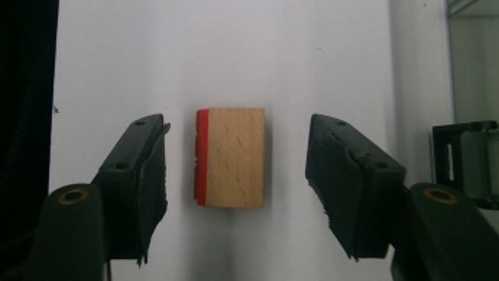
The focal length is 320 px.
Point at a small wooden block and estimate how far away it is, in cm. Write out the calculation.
Pixel: (233, 157)
Endpoints: (228, 207), (230, 108)
Span in pixels = sqrt((230 - 228)^2 + (207 - 108)^2) = 99 px
Physical span: about 3.6 cm
Depth = focal length * physical span / span in pixels = 320 * 3.6 / 99 = 11.6 cm
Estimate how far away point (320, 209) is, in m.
0.124
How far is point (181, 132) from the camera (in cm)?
13.2
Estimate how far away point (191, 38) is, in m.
0.135
